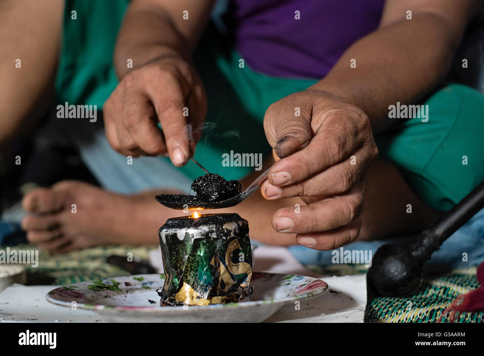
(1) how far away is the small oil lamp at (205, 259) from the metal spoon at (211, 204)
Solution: 1.7 inches
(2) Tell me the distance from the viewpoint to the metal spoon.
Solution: 19.0 inches
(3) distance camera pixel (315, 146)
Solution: 17.8 inches
